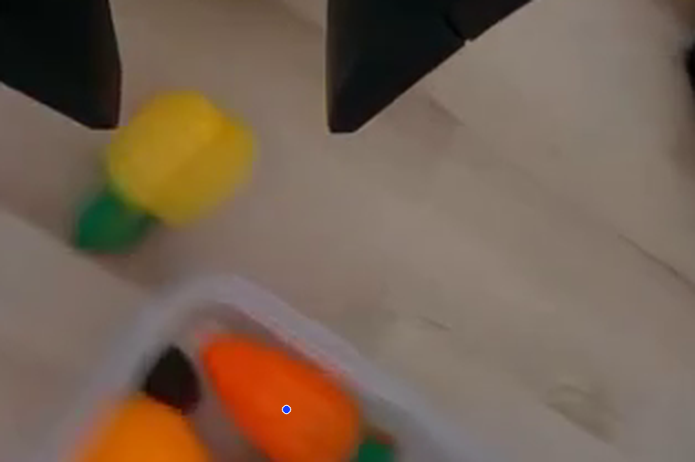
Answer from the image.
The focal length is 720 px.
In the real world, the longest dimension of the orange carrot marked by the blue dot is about 7.1 centimeters.
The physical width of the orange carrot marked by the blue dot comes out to 3.7 centimeters.
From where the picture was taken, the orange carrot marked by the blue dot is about 26.9 centimeters away.
